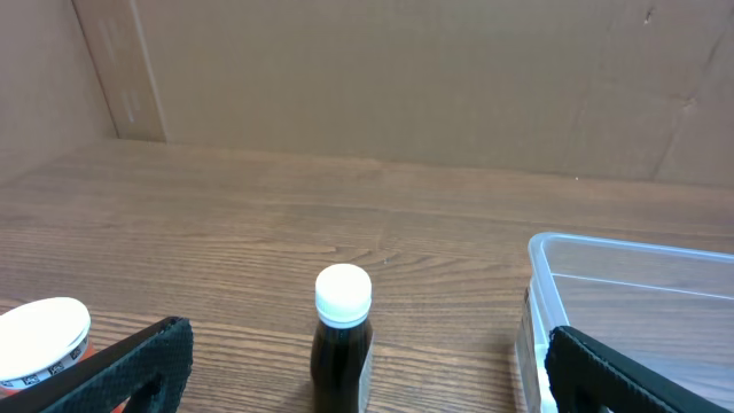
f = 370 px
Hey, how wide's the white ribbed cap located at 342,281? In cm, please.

I'd estimate 2.8 cm.

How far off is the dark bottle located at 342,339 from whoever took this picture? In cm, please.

Its depth is about 18.7 cm.

